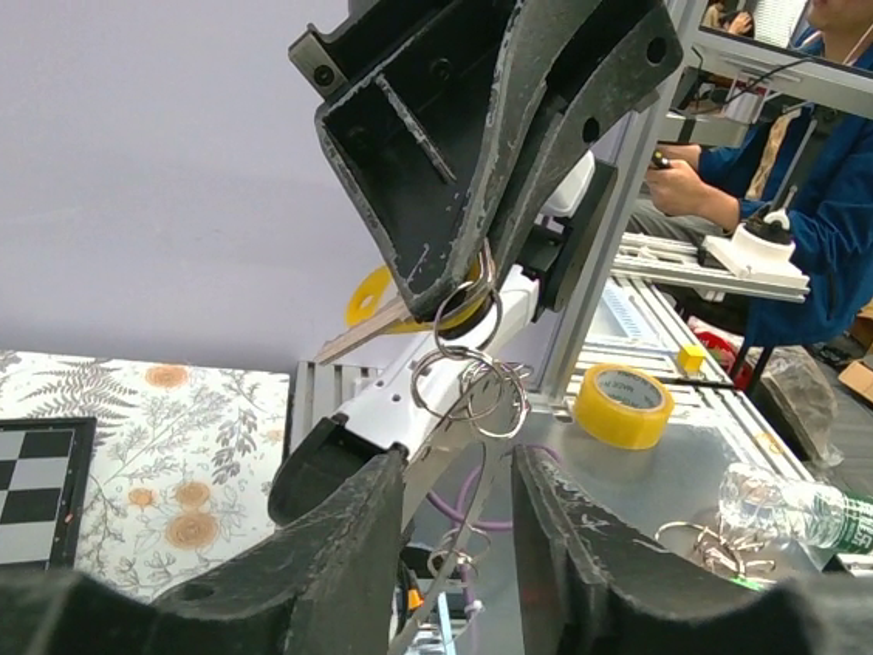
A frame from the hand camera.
Q1. Put a dot at the midpoint of the tape roll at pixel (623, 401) and the bottle at pixel (777, 507): is the tape roll to the dot's right or left?
A1. left

Q2. In a swap of the bottle at pixel (777, 507) and the tape roll, is the tape roll's trip across the image toward the right or left?
A2. right

